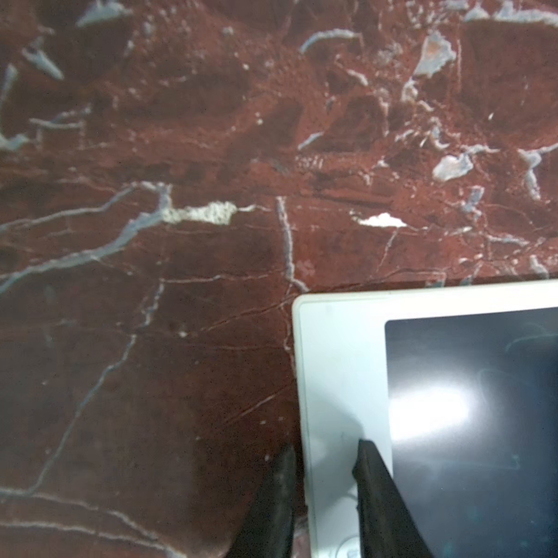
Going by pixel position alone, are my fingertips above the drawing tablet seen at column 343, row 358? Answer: No.
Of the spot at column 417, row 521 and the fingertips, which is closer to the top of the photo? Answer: The fingertips.
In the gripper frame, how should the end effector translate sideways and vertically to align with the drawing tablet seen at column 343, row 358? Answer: 0.6 centimetres right, 2.5 centimetres up.
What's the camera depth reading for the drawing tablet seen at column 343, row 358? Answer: 9.5 centimetres.
